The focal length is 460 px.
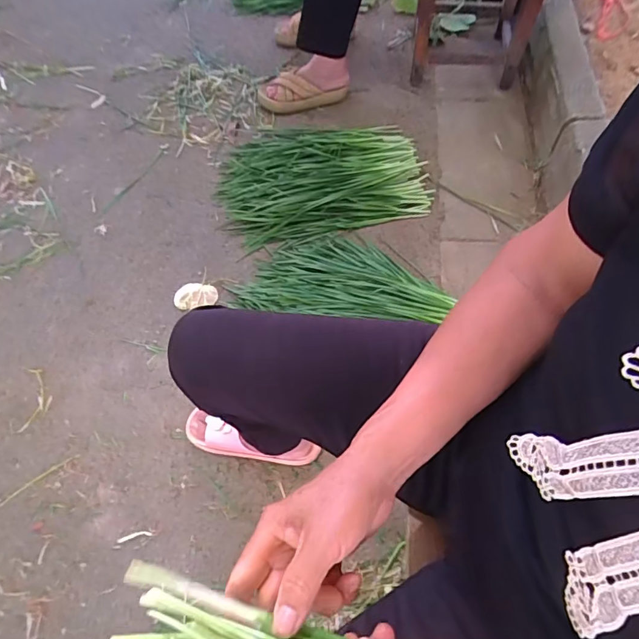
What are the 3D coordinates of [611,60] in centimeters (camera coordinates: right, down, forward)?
(90.2, -80.1, 143.5)

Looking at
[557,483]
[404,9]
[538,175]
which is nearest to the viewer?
[557,483]

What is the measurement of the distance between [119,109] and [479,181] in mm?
1033

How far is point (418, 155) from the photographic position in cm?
116.5

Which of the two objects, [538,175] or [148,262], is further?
[538,175]

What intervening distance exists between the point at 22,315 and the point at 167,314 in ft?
1.090

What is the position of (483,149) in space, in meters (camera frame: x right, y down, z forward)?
(0.447, -0.461, 1.258)

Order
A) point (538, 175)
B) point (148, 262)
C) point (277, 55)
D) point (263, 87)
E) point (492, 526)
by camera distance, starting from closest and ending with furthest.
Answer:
point (492, 526) < point (148, 262) < point (538, 175) < point (263, 87) < point (277, 55)

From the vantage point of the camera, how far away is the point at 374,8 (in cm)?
181.8

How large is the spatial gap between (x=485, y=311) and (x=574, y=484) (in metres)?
0.140

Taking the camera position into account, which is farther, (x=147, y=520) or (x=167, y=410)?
(x=167, y=410)

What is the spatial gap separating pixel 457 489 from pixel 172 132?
4.046ft

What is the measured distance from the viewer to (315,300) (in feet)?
2.843

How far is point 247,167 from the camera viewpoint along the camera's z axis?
3.768ft

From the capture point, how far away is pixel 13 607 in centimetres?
70.5

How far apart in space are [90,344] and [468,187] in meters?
0.944

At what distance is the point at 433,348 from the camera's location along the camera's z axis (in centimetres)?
35.0

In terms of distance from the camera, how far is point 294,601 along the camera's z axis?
0.267 m

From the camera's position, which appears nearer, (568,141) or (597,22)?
(568,141)

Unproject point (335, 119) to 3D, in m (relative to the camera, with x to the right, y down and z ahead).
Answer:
(0.046, -0.573, 1.326)

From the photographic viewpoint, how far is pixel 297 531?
0.294 m

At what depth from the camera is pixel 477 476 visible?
0.355 meters

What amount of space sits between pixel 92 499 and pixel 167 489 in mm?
129
